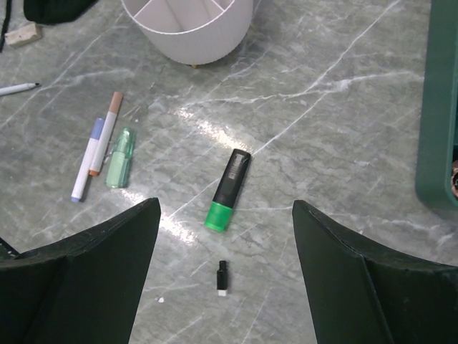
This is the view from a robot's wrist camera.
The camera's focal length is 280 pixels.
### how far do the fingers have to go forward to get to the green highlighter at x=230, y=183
5.2 in

